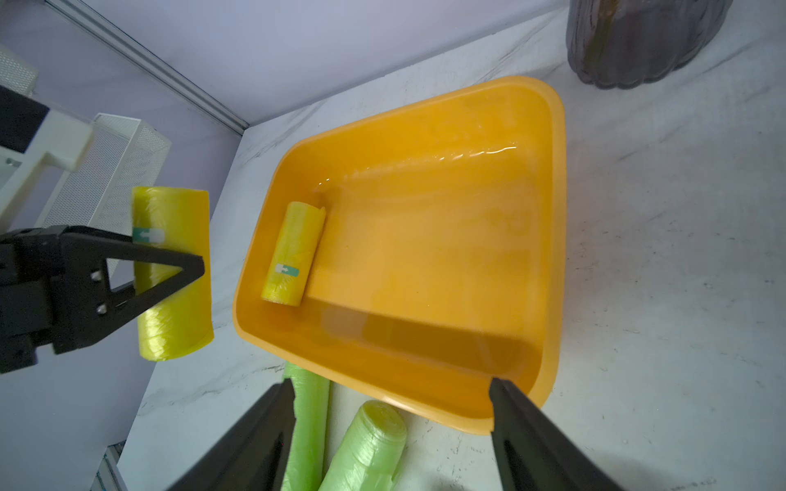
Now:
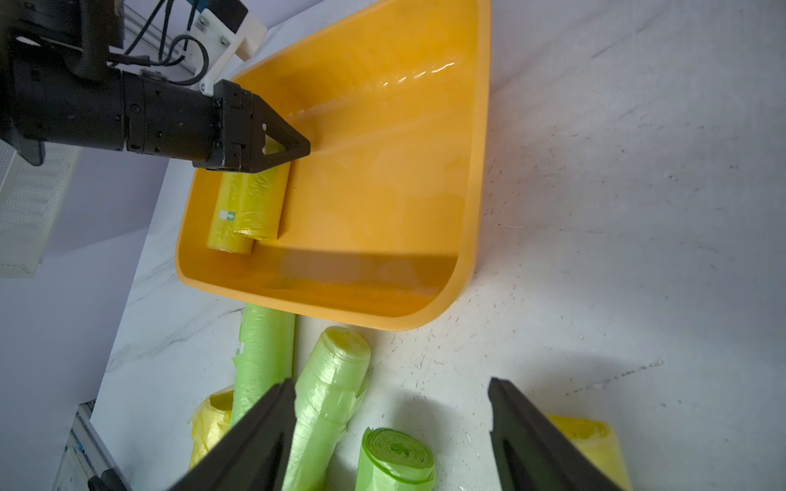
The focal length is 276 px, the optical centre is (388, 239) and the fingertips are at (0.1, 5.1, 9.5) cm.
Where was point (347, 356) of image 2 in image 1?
[385, 437]
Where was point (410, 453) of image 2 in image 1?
out of view
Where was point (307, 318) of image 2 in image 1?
[344, 387]
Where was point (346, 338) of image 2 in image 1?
[383, 415]
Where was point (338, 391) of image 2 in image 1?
[376, 475]
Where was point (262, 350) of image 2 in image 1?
[298, 418]
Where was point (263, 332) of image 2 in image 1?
[301, 399]
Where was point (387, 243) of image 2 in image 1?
[445, 316]
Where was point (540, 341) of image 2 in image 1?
[581, 440]
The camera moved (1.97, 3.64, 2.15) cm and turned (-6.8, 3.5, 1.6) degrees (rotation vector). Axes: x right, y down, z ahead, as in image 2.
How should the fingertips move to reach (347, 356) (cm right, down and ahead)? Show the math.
In image 1: (385, 437)
Lens distortion: small, but non-square pixels can throw off triangulation
Depth by eye ≈ 21.5 cm
Right of the camera ≈ -3.2 cm
Down from the camera ≈ 8.4 cm
From the fingertips = (right, down, depth) - fingertips = (-3.2, 8.4, 21.5) - (0.1, 5.1, 9.5) = (-3.3, 3.3, 12.0) cm
Is that point where the fingertips would close? no
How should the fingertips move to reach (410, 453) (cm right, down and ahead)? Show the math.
In image 1: out of view, so can't triangulate
Depth by eye ≈ 19.6 cm
Right of the camera ≈ 1.6 cm
Down from the camera ≈ 14.2 cm
From the fingertips = (right, down, depth) - fingertips = (1.6, 14.2, 19.6) - (0.1, 5.1, 9.5) = (1.5, 9.1, 10.1) cm
Is that point where the fingertips would close? no
